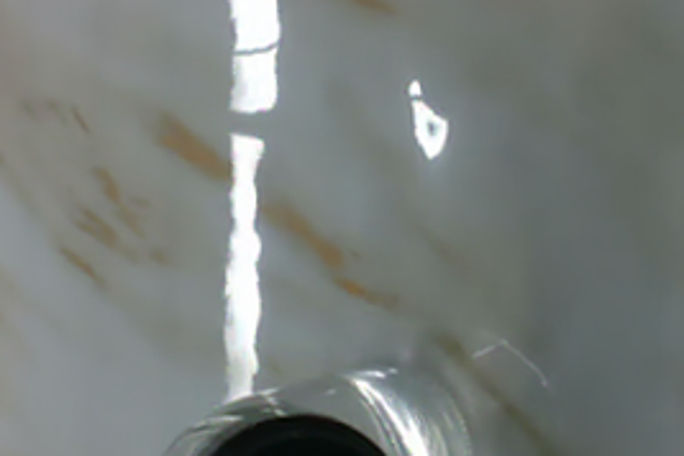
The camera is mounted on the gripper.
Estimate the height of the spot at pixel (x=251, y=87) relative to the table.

0.000 meters.

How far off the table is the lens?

0.374 meters.

